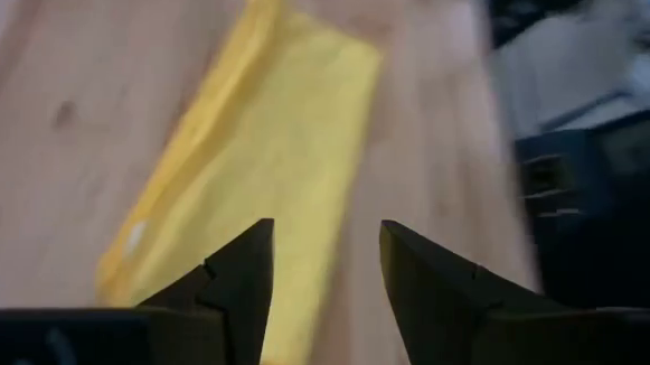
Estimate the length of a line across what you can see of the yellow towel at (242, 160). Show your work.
True size ≈ 14.2 cm
Edge pixels: (175, 134), (345, 200)
Apparent size = sqrt((345 - 175)^2 + (200 - 134)^2) = 182 px
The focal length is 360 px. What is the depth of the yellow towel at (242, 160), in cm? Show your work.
Depth = focal length * true size / apparent size = 360 * 14.2 / 182 = 28.1 cm
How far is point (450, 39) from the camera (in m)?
0.47
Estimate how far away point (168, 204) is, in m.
0.23
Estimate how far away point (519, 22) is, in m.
0.70
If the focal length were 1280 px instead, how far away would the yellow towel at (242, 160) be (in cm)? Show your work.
Depth = focal length * true size / apparent size = 1280 * 14.2 / 182 = 99.9 cm
